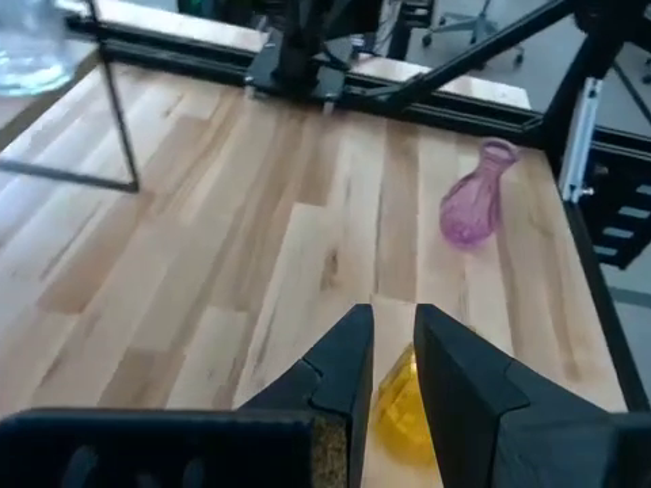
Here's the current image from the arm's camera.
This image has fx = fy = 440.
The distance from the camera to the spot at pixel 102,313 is 35.7 cm.
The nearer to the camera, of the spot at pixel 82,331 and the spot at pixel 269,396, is the spot at pixel 269,396.
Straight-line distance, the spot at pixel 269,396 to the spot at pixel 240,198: 41.5 cm.
